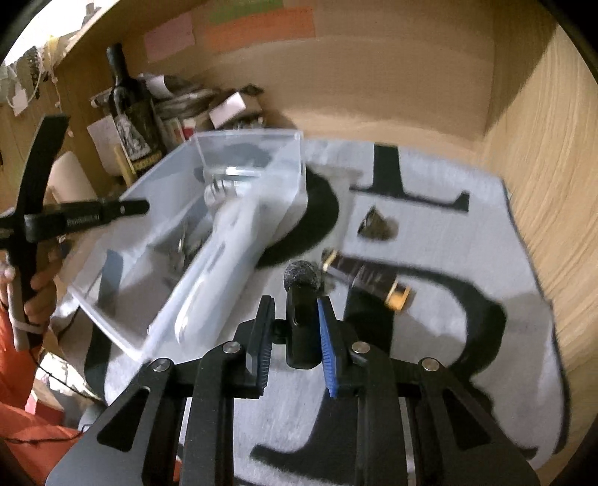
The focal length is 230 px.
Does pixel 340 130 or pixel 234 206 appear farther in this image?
pixel 340 130

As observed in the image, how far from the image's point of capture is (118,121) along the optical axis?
251 millimetres

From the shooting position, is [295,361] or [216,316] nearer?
[295,361]

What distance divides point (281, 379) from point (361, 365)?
0.321 ft

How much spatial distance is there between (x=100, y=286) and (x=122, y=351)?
0.343 feet

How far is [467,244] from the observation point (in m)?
0.202

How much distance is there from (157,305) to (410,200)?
308 mm

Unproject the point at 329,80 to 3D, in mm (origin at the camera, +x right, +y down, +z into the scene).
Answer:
(62, -291, 320)

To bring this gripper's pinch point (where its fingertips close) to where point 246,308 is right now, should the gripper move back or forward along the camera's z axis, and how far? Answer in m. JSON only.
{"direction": "forward", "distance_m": 0.056}

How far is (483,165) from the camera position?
0.297 m

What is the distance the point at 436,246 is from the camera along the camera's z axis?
0.207m

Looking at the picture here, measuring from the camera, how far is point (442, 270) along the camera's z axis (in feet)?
0.612

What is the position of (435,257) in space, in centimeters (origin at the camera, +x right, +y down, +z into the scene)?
(14.0, 0.9, 19.8)

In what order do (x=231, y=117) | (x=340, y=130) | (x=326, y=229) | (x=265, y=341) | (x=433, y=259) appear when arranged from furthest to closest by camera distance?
(x=340, y=130) > (x=231, y=117) > (x=326, y=229) > (x=433, y=259) > (x=265, y=341)

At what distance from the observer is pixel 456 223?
8.81 inches

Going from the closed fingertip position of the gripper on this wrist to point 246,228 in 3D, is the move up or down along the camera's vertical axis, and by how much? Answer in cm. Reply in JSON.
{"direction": "up", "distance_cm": 5.3}

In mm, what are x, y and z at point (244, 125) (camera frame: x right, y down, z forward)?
(-86, -211, 354)

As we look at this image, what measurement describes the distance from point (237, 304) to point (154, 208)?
6.67 inches

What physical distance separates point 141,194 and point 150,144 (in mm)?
158

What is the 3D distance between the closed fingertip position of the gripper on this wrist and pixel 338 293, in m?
0.068

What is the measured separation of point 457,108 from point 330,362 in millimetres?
442

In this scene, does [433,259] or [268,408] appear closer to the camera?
[268,408]

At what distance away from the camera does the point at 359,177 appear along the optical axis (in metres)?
0.295

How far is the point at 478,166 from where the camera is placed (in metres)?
0.311

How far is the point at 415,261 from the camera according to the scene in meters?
0.199

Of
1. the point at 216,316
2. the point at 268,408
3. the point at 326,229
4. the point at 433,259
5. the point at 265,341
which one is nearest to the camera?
the point at 265,341

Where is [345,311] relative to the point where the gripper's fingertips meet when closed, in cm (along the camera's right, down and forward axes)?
(3.9, 1.4, 4.6)
